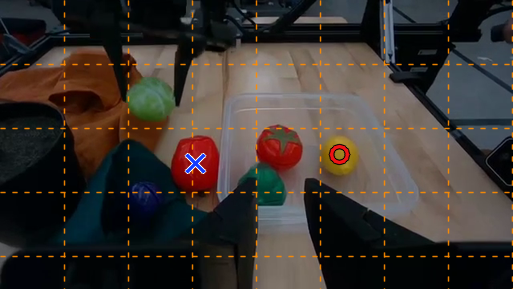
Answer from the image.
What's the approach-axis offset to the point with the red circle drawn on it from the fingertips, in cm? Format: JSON {"answer_cm": 17.3}
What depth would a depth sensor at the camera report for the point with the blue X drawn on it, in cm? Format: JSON {"answer_cm": 26.8}
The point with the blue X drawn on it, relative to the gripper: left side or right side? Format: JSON {"answer": "left"}
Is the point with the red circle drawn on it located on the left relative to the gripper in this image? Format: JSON {"answer": false}
